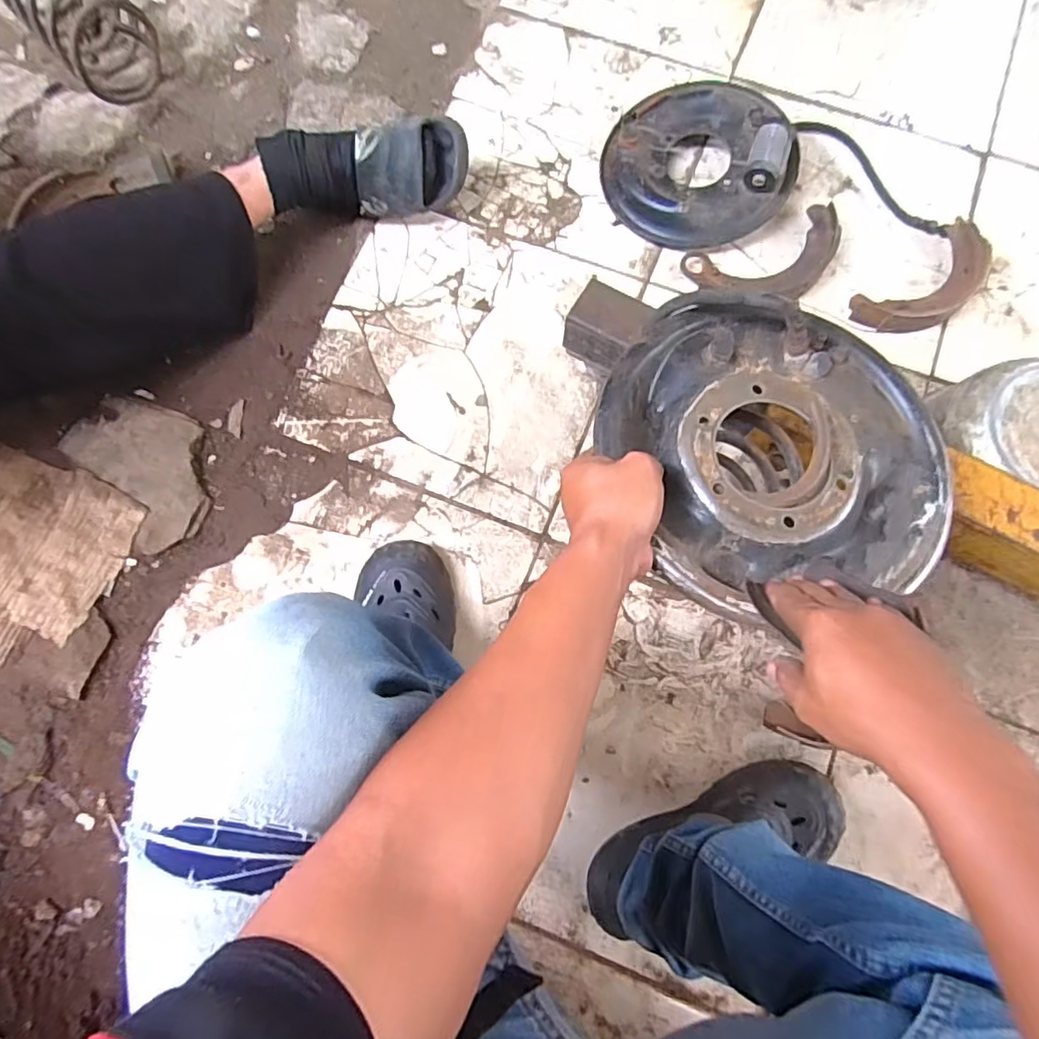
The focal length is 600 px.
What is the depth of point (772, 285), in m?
0.833
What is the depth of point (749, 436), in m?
0.430
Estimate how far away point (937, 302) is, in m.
0.812
